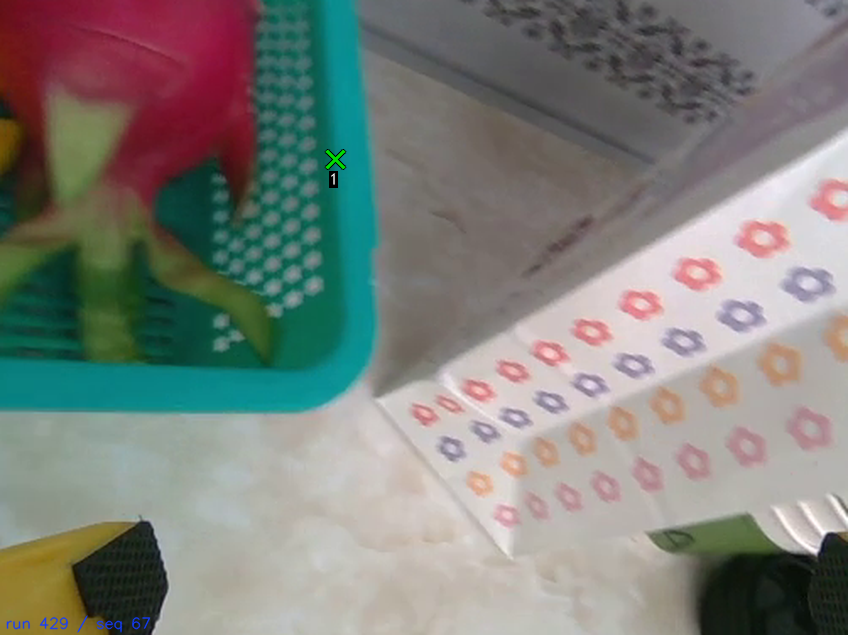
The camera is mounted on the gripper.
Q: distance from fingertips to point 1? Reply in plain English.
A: Right now, point 1 is 0.194 meters from the gripper tips.
